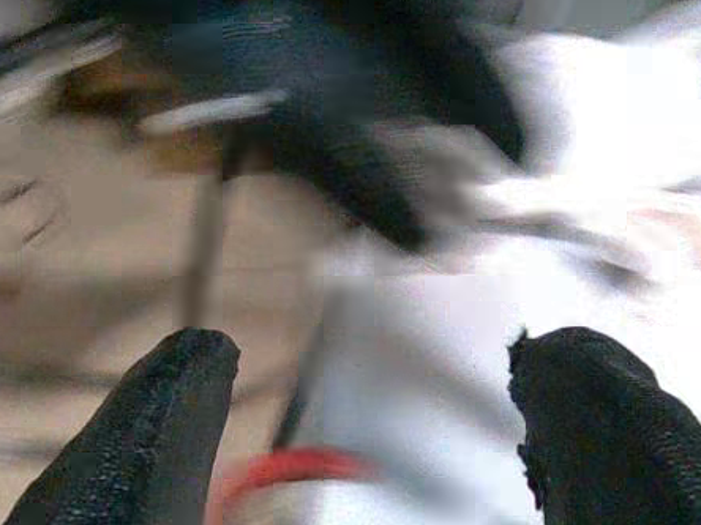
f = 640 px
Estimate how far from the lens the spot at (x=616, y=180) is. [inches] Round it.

About 12 inches

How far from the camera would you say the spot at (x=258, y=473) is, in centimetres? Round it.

About 15 centimetres

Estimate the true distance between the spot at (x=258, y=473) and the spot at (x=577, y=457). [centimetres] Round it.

About 9 centimetres

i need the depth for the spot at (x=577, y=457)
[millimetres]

About 82 millimetres

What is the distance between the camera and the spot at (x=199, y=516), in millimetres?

About 77 millimetres

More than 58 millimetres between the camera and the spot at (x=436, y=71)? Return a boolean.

True

